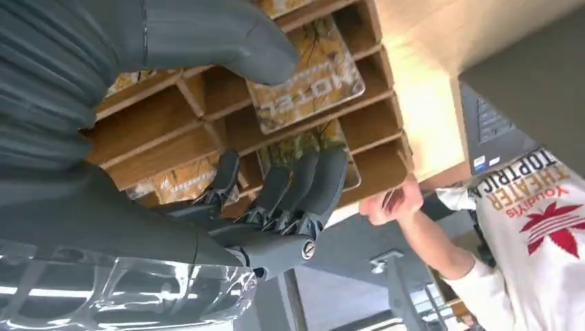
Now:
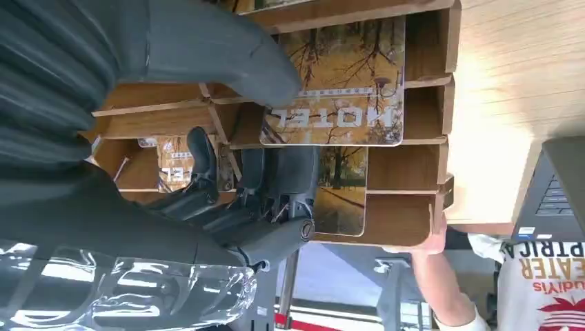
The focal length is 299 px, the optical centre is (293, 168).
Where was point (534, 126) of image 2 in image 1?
[446, 66]
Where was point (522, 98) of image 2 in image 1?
[428, 45]
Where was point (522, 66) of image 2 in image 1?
[417, 19]
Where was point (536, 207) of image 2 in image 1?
[477, 135]
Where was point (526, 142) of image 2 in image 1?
[446, 81]
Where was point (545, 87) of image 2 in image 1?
[439, 30]
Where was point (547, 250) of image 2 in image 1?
[503, 179]
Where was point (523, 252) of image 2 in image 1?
[486, 188]
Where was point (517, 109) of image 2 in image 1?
[428, 56]
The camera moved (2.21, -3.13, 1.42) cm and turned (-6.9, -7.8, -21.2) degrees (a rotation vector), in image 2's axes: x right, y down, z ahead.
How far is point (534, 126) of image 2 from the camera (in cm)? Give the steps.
Match in image 1: (446, 66)
Lens distortion: small
Without the rotation = (446, 66) rotated by (6.9, 7.8, 21.2) degrees = (547, 93)
Shift in y = 93 − 126 = -33 px
Pixels from centre = 93 − 168 = -75 px
Depth = (focal length × move down − pixels from centre × move ahead) / shift = (299 × (-3.13) − (-75) × 1.42) / (-33) = (-935.87 − (-106.5)) / (-33) = -829.37 / (-33) = 25.1 cm
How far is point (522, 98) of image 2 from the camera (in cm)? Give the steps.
Match in image 1: (428, 45)
Lens distortion: small
Without the rotation = (428, 45) rotated by (6.9, 7.8, 21.2) degrees = (537, 63)
Shift in y = 63 − 98 = -35 px
Pixels from centre = 63 − 168 = -105 px
Depth = (focal length × move down − pixels from centre × move ahead) / shift = (299 × (-3.13) − (-105) × 1.42) / (-35) = (-935.87 − (-149.1)) / (-35) = -786.77 / (-35) = 22.5 cm
